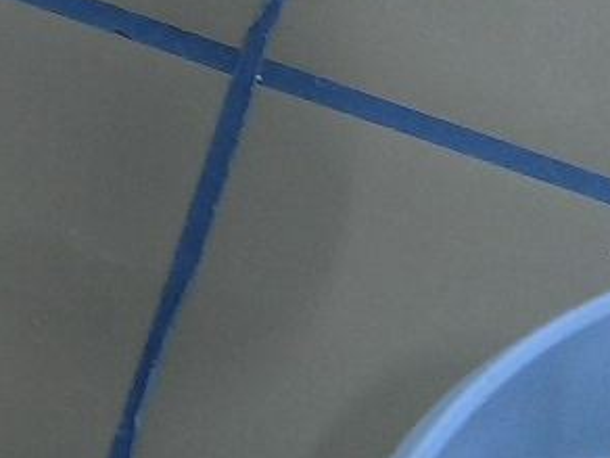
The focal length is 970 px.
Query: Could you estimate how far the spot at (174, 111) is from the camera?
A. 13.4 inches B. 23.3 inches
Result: A
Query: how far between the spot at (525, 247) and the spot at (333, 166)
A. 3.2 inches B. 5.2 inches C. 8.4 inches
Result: A
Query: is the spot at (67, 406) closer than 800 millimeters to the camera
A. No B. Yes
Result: B
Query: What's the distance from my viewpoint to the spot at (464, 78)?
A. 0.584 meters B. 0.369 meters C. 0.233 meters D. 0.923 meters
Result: B
